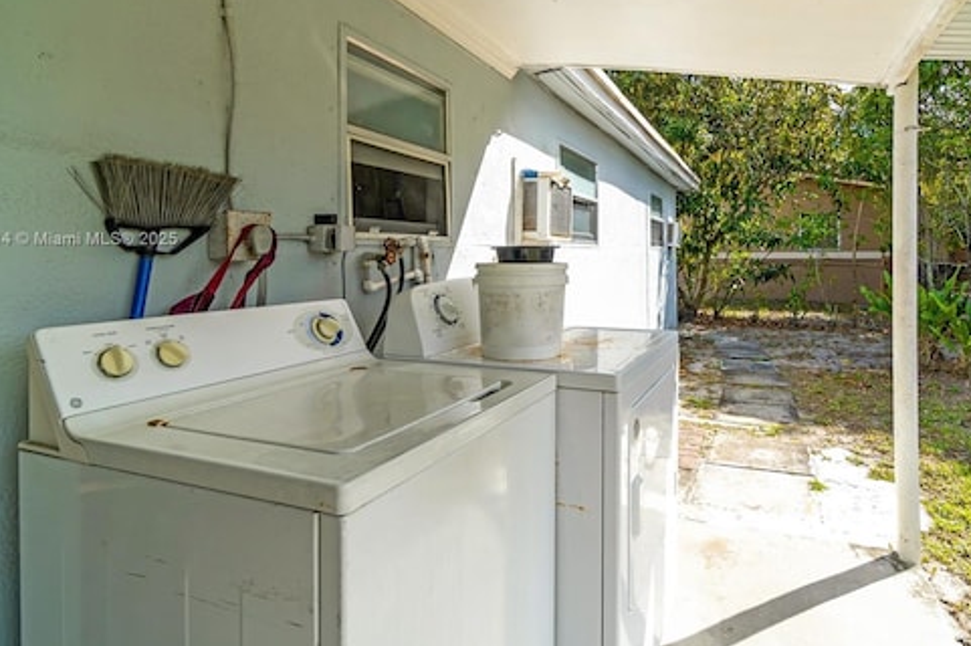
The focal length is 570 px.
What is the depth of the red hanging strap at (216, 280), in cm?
152.3
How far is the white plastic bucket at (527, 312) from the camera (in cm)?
169.7
